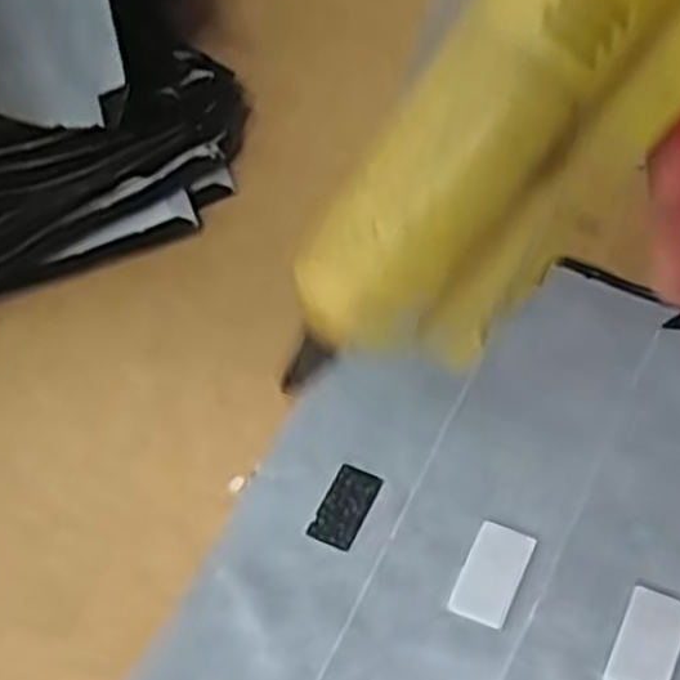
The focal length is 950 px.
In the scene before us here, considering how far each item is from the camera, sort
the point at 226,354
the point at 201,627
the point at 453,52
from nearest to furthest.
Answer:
the point at 453,52 → the point at 201,627 → the point at 226,354

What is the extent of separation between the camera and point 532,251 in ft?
0.751

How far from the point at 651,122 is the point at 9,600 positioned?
0.257 meters

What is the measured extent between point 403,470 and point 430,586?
43 mm

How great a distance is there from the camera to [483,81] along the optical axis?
0.206 meters

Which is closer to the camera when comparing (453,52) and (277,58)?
(453,52)

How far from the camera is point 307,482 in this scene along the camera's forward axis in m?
0.334

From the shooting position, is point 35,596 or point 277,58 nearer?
point 35,596

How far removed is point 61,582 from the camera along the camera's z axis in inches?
13.06

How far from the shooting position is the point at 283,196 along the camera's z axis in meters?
0.411

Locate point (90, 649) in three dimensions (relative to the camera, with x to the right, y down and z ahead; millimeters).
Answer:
(-81, 102, 315)

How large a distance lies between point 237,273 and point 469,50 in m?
0.198

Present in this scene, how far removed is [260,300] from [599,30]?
20.8cm

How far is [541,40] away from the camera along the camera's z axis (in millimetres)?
201

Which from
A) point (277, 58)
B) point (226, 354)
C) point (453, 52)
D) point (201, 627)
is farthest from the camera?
point (277, 58)

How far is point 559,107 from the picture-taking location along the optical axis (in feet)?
0.675

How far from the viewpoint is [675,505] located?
1.015 feet

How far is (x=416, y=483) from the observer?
1.085 ft

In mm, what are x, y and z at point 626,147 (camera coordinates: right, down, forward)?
(67, -45, 221)

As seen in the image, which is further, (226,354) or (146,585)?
(226,354)

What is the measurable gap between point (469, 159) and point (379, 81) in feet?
0.812

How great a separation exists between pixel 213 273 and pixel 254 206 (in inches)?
1.50

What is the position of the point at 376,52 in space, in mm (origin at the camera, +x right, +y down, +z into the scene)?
(18, -134, 453)
